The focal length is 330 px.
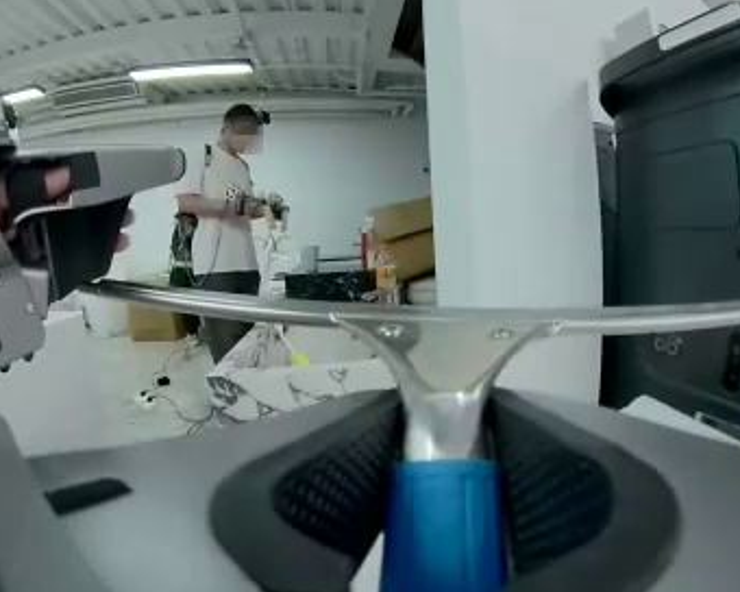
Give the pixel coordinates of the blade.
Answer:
(451, 318)

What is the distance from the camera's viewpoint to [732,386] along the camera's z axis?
0.945ft

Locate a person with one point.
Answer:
(223,220)

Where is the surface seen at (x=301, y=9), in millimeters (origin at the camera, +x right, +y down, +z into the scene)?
(-692, -2264, 2104)

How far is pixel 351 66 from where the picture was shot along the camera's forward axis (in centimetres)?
296.4

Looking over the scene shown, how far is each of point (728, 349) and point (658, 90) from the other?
410mm

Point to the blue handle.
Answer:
(436, 547)

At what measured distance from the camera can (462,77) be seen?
39.0 centimetres

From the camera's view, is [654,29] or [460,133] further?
[654,29]

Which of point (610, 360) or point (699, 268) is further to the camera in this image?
point (610, 360)

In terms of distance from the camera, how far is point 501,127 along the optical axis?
1.318ft

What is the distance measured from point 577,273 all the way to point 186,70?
342.7 cm

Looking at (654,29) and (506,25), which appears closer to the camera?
(506,25)

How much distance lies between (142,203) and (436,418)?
4.55 m

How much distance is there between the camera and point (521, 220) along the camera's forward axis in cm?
43.2

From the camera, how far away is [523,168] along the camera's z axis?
0.42m

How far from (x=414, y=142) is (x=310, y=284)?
303.0 centimetres

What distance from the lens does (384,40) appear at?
2.22 m

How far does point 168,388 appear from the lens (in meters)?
2.28

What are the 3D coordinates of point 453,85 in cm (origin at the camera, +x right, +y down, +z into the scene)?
(11.8, -32.1, 42.5)
